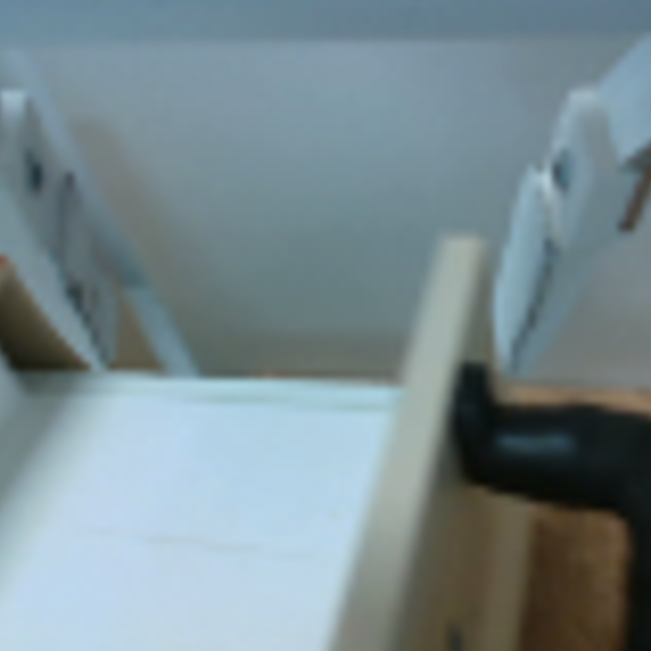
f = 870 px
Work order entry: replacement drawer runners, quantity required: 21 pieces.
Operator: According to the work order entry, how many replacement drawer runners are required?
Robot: The work order entry specifies 21 pieces.
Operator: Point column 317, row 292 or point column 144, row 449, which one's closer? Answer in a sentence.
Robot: Point column 144, row 449 is in front.
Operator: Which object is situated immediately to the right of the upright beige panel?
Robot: A black, curved, tube-like part.
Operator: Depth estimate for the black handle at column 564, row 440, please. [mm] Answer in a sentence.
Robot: It's 267 mm away.
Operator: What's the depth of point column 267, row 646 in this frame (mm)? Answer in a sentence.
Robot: Point column 267, row 646 sits about 295 mm away.
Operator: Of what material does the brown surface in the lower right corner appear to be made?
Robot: It appears to be made of wood or a wood-like material.
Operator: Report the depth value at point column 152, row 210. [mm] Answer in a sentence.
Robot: It's roughly 483 mm from the lens.
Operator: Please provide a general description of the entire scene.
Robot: The blurry photo looks down on what appears to be an open drawer with a pale interior and an upright beige front panel. A black curved part adjoins the panel on the right, and pale gripper jaws enter from the left and right sides. A plain greyish surface fills the background.
